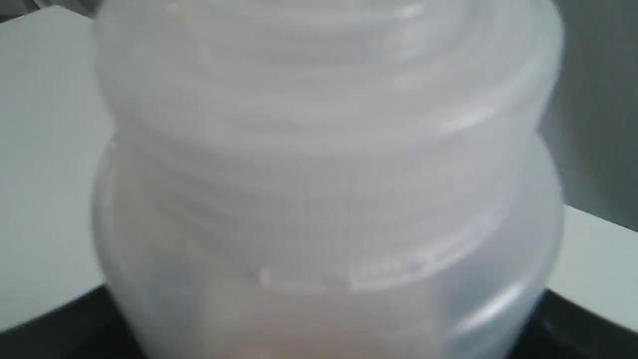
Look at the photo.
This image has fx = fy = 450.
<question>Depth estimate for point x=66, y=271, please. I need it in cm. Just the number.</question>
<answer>35.7</answer>
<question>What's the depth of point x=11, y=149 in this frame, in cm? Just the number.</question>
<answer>47.8</answer>
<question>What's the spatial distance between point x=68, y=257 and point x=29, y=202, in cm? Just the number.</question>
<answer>9.0</answer>
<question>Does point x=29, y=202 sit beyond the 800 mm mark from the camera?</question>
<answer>no</answer>
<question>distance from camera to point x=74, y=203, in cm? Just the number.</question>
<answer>41.6</answer>
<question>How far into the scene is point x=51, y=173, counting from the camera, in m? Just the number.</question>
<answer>0.449</answer>
